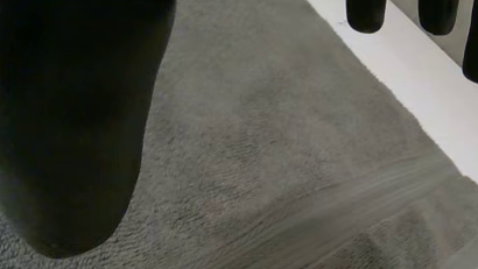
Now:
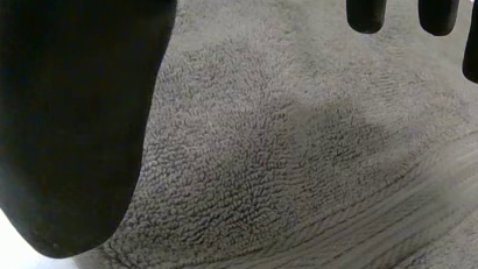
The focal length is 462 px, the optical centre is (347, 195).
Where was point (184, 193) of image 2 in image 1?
[8, 266]
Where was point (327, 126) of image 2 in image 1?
[173, 191]
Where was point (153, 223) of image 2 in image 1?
out of view
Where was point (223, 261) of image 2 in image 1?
out of view
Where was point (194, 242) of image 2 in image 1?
out of view
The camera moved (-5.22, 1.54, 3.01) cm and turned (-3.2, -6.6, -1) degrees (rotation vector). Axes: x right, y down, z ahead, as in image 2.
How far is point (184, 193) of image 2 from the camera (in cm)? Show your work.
Same point in image 1: (8, 266)
Lens distortion: too large to triangulate
Estimated depth ≈ 15.4 cm
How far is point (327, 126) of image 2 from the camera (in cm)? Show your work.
Same point in image 1: (173, 191)
Lens distortion: small
With the camera's turn undone = (173, 191) rotated by (3.2, 6.6, 1) degrees = (232, 163)
Parallax in x = 232 - 327 = -95 px
Pixels from centre = 232 - 347 = -115 px
Depth = (focal length · move right - pixels from centre · move ahead) / parallax = (462 · (-5.22) - (-115) · 3.01) / (-95) = (-2411.64 - (-346.15)) / (-95) = -2065.49 / (-95) = 21.7 cm
